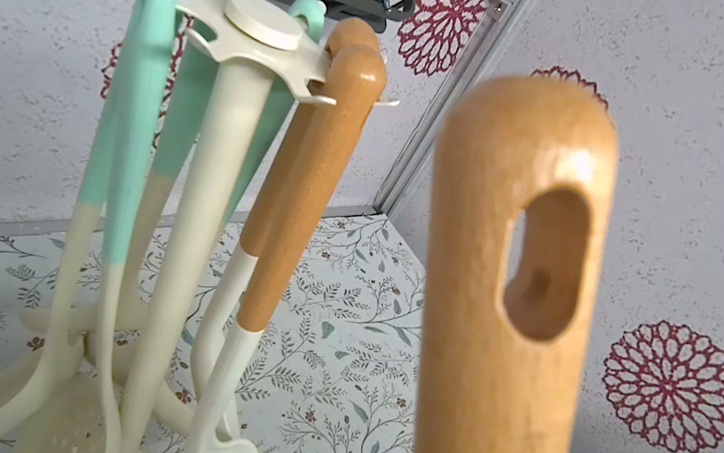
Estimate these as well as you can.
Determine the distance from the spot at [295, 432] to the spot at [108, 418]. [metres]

about 0.297 metres

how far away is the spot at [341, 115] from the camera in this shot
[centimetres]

about 17.4 centimetres

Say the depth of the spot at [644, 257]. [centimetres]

about 68.0 centimetres

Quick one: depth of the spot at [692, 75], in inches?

about 24.7 inches

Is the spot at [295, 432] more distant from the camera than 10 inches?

yes

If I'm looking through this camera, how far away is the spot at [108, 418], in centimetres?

about 25.1 centimetres

